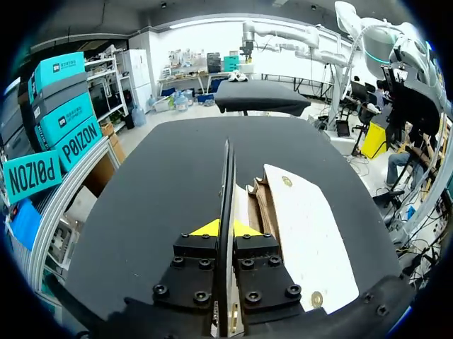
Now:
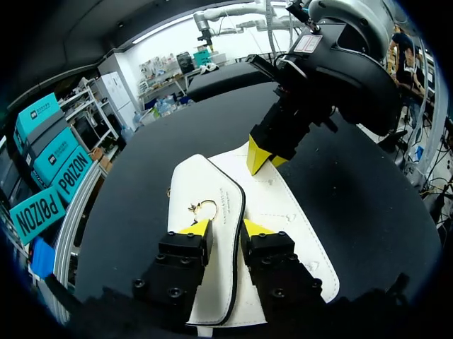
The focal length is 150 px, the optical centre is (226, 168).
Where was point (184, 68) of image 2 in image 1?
[211, 67]
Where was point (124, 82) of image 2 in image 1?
[149, 63]
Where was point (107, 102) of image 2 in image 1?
[128, 76]
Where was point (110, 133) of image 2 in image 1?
[121, 108]
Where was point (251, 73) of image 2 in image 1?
[281, 100]
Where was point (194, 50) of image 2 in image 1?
[225, 53]
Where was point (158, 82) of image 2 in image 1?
[181, 73]
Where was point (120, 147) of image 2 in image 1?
[127, 126]
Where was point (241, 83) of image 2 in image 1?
[268, 106]
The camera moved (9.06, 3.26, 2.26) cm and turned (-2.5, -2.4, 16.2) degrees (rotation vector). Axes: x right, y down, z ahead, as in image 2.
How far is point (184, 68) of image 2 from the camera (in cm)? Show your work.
In image 1: (211, 67)
Lens distortion: too large to triangulate
Depth by eye: about 339.2 cm
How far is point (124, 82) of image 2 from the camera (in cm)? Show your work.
In image 1: (149, 63)
Lens distortion: too large to triangulate
Depth by eye: about 304.7 cm
